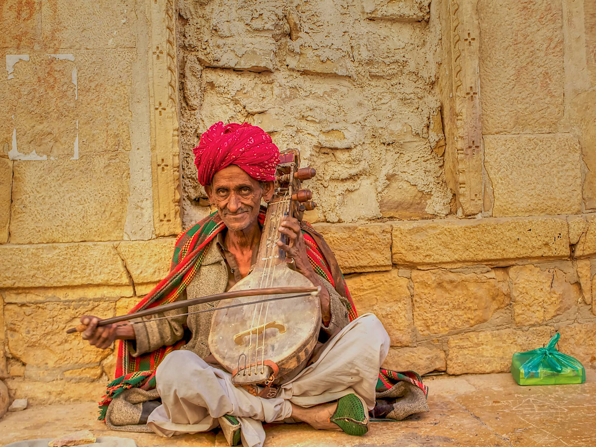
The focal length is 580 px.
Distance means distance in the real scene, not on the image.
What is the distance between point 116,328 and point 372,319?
1135 millimetres

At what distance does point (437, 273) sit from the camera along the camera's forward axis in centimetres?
333

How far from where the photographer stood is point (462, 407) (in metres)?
2.80

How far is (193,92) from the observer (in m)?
3.47

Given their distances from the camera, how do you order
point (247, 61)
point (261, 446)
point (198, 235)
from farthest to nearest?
point (247, 61), point (198, 235), point (261, 446)

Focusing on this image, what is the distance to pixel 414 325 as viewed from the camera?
3.37 m

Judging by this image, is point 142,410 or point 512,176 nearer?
point 142,410

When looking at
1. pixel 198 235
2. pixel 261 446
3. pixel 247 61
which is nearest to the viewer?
pixel 261 446

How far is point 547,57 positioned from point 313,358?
89.7 inches

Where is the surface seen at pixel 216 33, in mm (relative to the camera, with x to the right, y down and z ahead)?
(-495, -1158, 3511)

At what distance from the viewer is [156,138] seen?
125 inches

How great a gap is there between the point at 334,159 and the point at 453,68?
88 cm

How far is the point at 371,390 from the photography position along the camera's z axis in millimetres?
2415

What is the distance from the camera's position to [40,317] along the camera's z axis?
3.11 m

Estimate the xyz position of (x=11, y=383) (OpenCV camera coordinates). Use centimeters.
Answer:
(-155, 86, 311)

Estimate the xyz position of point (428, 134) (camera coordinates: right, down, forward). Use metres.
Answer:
(0.83, -0.57, 3.67)

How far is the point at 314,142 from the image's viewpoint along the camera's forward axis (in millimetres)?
3549

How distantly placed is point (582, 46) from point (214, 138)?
2279 mm

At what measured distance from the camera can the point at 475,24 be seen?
10.9 ft

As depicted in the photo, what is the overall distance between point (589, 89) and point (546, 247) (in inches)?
39.0

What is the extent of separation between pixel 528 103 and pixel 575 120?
0.30 meters

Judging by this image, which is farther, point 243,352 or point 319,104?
point 319,104
